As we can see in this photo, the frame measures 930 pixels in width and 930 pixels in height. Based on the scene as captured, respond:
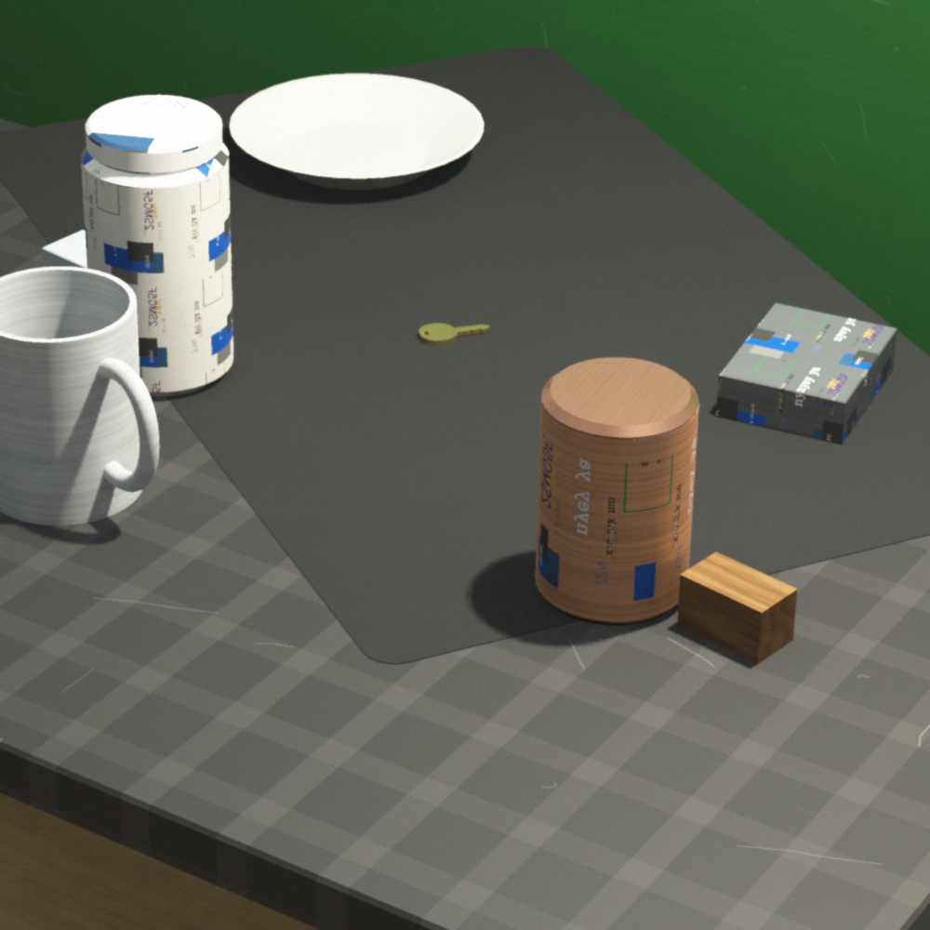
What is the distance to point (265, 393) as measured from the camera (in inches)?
64.92

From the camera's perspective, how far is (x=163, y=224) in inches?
62.46

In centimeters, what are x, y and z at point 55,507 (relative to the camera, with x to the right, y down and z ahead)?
(-20.5, 2.1, 152.5)

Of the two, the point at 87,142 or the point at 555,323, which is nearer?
the point at 87,142

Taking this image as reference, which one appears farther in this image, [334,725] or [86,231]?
[86,231]

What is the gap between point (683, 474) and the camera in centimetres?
142.8

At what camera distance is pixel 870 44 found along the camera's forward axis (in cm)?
198.5

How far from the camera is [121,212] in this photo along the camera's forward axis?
158.6cm

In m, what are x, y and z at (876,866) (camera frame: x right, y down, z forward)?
(0.175, 0.171, 1.302)

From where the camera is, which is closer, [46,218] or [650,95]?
[46,218]

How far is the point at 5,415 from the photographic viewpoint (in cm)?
150.6

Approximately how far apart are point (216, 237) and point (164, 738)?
339 mm

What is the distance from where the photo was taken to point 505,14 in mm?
2134

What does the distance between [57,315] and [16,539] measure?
0.12 m

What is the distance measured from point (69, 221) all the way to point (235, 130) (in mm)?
129

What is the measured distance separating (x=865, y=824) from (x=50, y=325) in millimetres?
505

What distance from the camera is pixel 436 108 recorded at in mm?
1941
